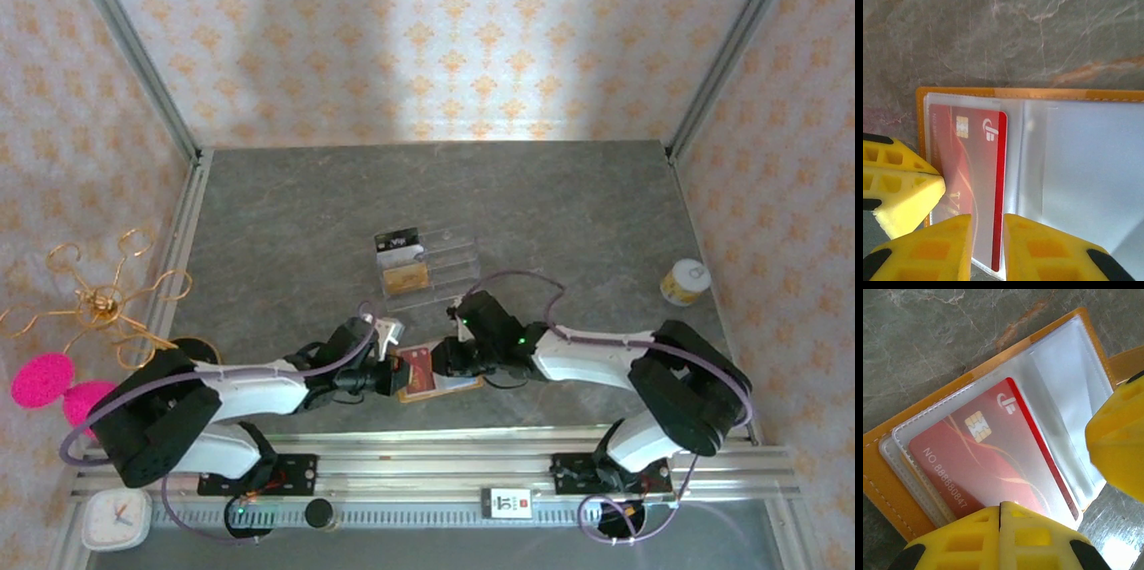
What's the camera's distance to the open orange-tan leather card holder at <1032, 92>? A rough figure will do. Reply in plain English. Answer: The distance between the lens and the open orange-tan leather card holder at <1032, 92> is 4 inches.
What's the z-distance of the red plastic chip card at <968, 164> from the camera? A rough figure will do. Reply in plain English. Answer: Measured from the camera, the red plastic chip card at <968, 164> is 5 inches away.
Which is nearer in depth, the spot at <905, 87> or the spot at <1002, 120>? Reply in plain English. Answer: The spot at <905, 87> and the spot at <1002, 120> differ in depth, and the closer of them is the spot at <1002, 120>.
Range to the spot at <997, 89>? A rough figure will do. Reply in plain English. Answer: Measured from the camera, the spot at <997, 89> is 5 inches away.
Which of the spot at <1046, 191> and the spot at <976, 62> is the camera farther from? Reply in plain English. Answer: Out of the spot at <1046, 191> and the spot at <976, 62>, the one further from the camera is the spot at <976, 62>.
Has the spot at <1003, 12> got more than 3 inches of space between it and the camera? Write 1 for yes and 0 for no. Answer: 1
